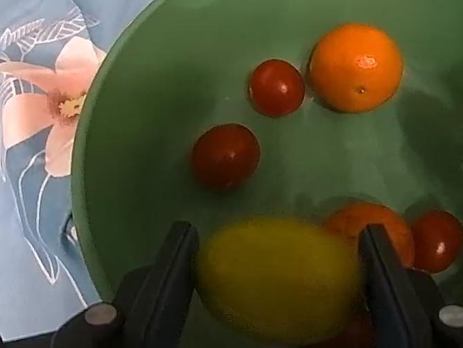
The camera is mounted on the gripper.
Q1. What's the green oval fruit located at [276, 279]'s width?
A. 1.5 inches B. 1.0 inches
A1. A.

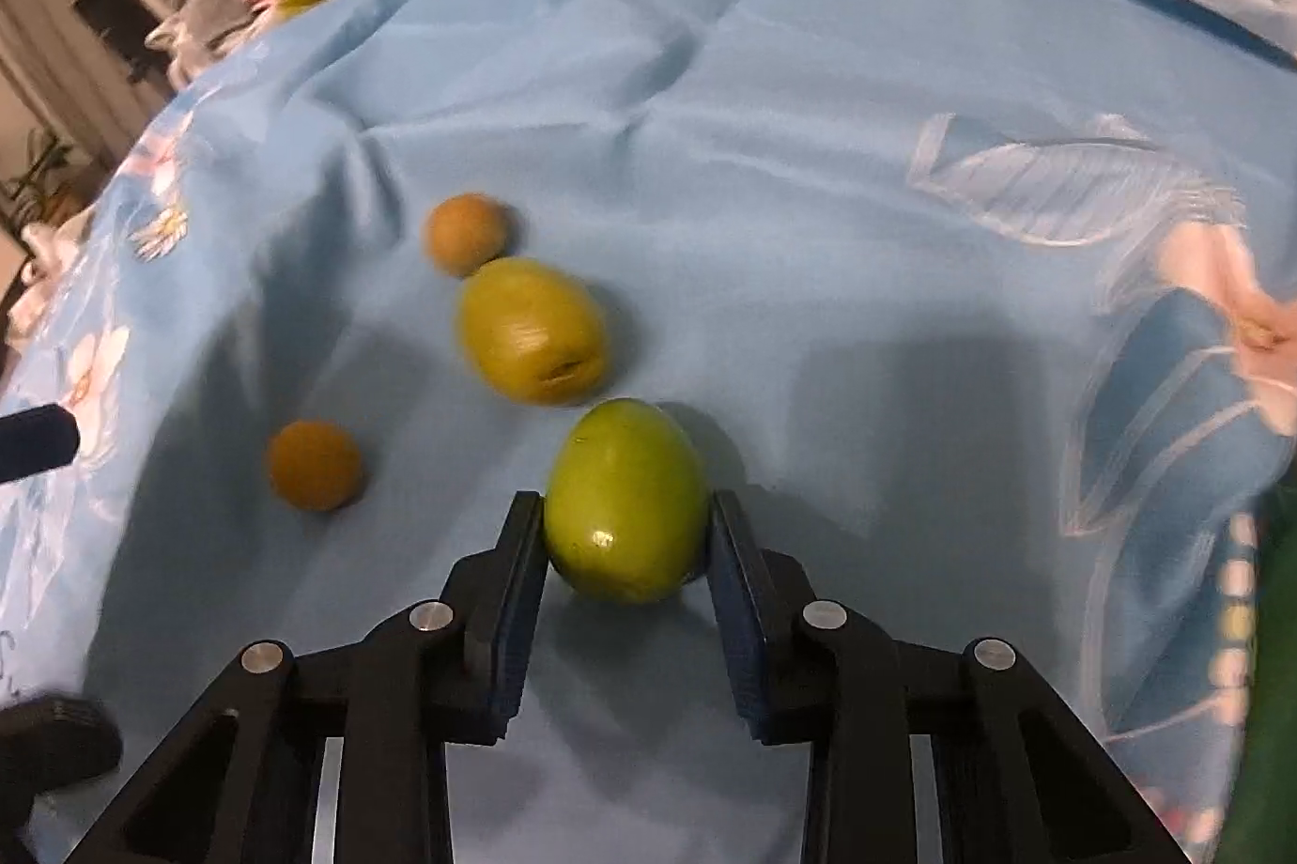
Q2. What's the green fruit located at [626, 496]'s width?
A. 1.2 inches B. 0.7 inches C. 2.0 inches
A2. A.

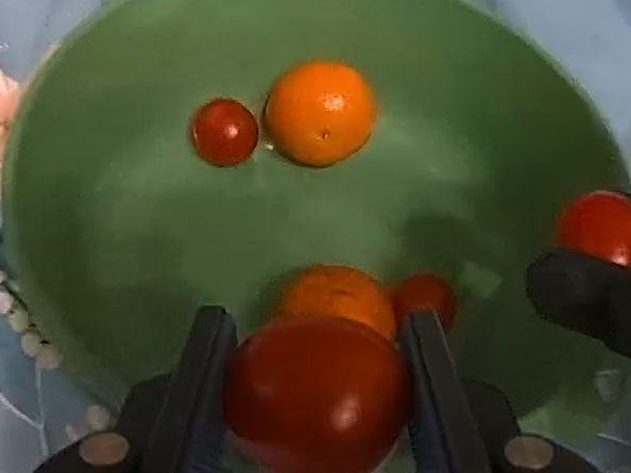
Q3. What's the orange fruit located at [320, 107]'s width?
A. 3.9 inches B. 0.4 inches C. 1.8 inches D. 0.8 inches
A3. C.

